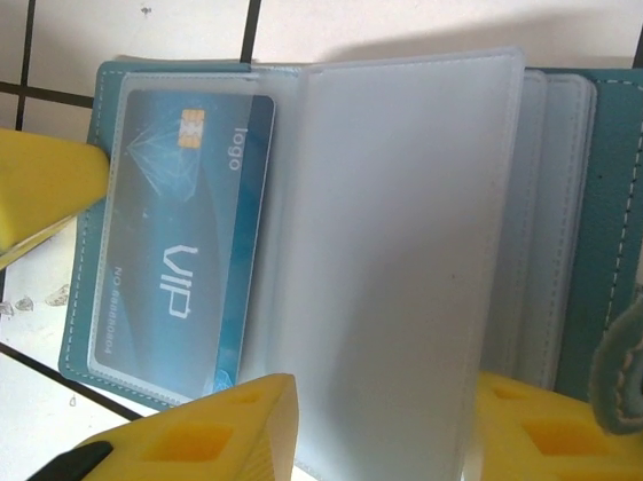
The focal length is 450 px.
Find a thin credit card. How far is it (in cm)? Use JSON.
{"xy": [189, 152], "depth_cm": 12.7}
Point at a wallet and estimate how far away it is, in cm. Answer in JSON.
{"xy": [437, 202], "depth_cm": 8.5}
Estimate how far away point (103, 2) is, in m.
0.151
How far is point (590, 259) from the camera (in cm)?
9.2
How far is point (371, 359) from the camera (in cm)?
9.2
